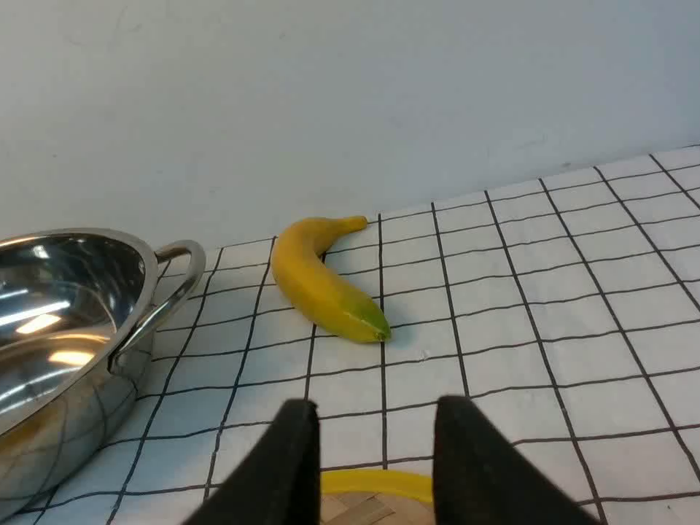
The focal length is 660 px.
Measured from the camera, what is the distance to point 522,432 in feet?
1.117

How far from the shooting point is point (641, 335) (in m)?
0.384

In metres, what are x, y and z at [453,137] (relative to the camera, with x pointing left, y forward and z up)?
(-0.088, 0.564, 0.106)

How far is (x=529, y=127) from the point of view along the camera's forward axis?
562mm

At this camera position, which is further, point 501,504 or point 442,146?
point 442,146

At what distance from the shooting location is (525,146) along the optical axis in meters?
0.571

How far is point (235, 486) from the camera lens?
3.33 inches

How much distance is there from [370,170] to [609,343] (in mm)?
268

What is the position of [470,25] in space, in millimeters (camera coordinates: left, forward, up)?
(-93, 517, 183)

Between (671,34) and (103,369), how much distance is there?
481 mm

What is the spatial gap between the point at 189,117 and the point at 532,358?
34.0 cm

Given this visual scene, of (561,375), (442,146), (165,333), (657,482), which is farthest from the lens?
(442,146)

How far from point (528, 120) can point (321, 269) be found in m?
0.230

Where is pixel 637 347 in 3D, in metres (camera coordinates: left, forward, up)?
(-0.164, 0.377, -0.048)

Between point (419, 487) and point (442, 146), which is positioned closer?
point (419, 487)

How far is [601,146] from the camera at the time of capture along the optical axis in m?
0.573

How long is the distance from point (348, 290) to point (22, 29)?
32.8 cm

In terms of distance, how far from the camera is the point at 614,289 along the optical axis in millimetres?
427

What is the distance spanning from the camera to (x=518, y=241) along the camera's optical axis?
19.77 inches

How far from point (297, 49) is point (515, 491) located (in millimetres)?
487

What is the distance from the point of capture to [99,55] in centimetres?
52.5

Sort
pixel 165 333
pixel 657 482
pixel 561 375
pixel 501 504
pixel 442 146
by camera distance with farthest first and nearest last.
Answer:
pixel 442 146 > pixel 165 333 > pixel 561 375 > pixel 657 482 > pixel 501 504

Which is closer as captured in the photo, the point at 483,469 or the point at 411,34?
the point at 483,469
